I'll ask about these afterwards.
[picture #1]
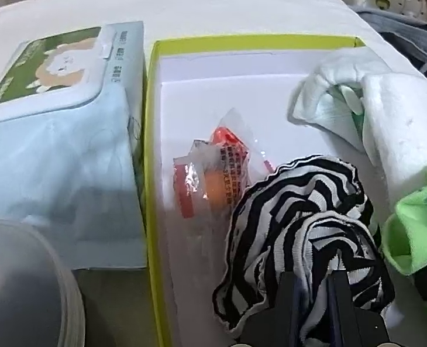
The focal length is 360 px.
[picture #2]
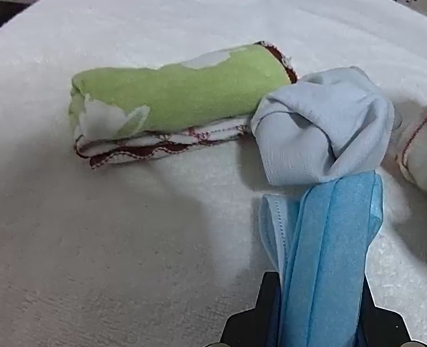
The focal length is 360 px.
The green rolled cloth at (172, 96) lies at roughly 150 mm from the camera.
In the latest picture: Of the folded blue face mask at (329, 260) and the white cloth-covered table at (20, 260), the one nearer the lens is the folded blue face mask.
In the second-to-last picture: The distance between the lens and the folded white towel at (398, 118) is 149 mm.
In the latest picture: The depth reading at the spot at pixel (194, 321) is 120 mm.
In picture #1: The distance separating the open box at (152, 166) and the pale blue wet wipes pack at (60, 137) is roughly 48 mm.
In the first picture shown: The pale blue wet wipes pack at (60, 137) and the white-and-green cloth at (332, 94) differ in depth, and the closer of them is the pale blue wet wipes pack.
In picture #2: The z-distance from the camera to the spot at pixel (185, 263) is 136 mm.
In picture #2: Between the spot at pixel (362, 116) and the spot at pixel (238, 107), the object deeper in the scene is the spot at pixel (238, 107).
